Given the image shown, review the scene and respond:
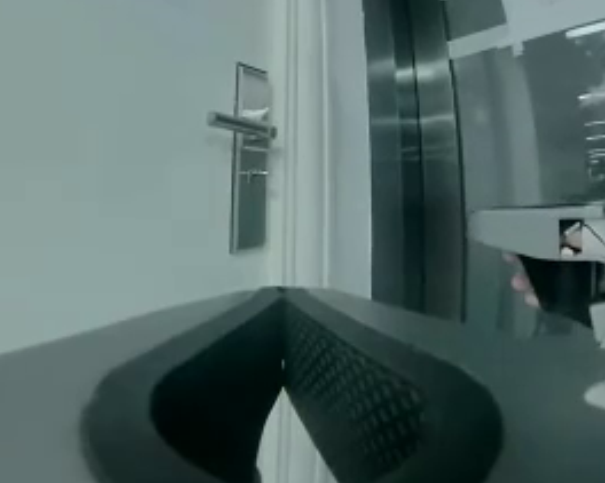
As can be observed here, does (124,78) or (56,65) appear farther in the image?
(124,78)

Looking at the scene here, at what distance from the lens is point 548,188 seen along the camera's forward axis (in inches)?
25.17

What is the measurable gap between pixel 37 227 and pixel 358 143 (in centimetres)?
62.7

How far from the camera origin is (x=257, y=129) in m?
0.533

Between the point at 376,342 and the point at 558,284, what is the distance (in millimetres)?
210

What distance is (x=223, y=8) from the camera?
487 mm

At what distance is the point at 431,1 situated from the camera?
0.703m

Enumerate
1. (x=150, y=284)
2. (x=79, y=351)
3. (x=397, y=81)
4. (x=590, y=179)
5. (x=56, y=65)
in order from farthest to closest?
(x=397, y=81)
(x=590, y=179)
(x=150, y=284)
(x=56, y=65)
(x=79, y=351)

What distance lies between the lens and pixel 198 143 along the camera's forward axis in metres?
0.502

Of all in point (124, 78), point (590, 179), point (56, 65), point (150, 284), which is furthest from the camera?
point (590, 179)

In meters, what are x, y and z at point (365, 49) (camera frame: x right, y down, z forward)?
(0.164, -0.463, 0.749)

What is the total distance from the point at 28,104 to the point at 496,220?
0.499 m

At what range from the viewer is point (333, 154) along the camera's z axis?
0.676 metres

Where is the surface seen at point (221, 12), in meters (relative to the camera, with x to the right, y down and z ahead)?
(-0.141, -0.382, 0.485)

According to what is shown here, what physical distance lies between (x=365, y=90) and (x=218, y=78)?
395 millimetres

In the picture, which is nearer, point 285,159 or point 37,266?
point 37,266

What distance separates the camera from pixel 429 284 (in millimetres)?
813

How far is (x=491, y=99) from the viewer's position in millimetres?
674

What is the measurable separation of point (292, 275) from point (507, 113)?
0.569 meters

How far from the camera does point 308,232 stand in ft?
2.111

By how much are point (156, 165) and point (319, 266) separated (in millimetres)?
348

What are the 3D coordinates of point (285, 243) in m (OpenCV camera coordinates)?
(-0.030, 0.005, 0.630)

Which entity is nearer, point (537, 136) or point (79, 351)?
point (79, 351)
